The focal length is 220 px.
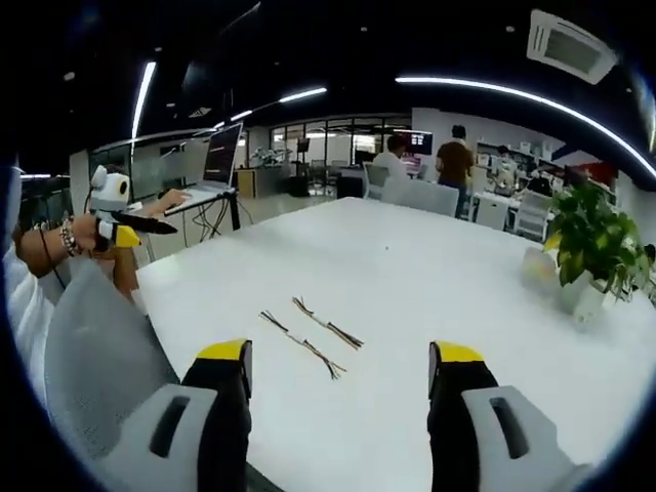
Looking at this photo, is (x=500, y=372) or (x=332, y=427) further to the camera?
(x=500, y=372)

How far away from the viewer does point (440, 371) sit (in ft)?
0.248

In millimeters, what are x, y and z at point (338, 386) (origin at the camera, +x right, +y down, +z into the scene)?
(4, 173, 234)

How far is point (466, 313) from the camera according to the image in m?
0.355

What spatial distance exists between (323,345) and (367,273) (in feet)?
0.773

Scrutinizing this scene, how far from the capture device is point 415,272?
50.3 cm

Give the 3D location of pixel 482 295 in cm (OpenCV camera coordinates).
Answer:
(33.5, 10.5, 40.5)

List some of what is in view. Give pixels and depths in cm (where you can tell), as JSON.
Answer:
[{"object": "cable", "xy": [302, 344]}, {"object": "plant", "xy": [589, 242]}, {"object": "laptop", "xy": [213, 164], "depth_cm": 75.1}]

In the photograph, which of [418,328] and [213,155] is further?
[213,155]

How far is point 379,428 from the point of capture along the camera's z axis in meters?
0.177

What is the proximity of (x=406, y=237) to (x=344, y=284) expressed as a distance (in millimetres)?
363

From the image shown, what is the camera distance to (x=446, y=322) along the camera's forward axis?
1.112 ft

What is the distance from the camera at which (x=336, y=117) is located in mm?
4708

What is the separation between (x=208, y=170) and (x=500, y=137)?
5.433 m

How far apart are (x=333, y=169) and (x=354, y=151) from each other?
71.2 cm

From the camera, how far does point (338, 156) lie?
507.5cm

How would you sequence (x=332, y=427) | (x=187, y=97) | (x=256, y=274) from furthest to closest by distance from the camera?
(x=187, y=97)
(x=256, y=274)
(x=332, y=427)

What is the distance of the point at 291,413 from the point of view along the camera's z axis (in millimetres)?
194
